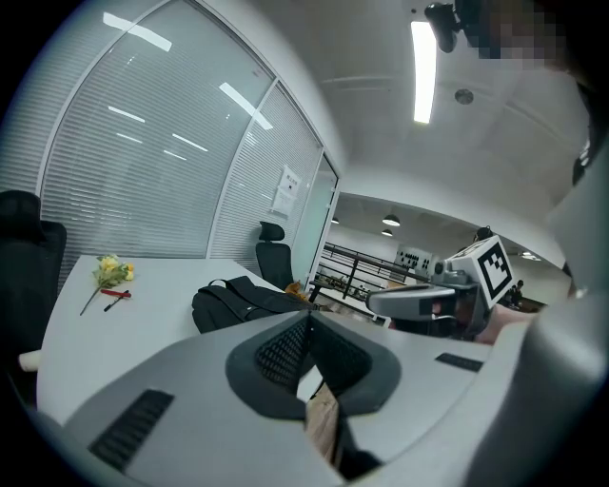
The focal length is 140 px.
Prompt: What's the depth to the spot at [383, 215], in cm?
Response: Approximately 397.6 centimeters.

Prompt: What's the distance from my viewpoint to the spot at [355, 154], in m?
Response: Depth: 2.729 meters.

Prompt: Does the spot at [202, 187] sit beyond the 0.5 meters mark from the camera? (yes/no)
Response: Yes.

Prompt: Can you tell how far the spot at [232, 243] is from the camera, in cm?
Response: It's about 110.9 centimeters away.

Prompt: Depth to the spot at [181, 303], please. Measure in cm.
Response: Close to 41.0 centimeters.

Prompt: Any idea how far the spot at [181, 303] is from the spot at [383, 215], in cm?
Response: Approximately 466.9 centimeters.

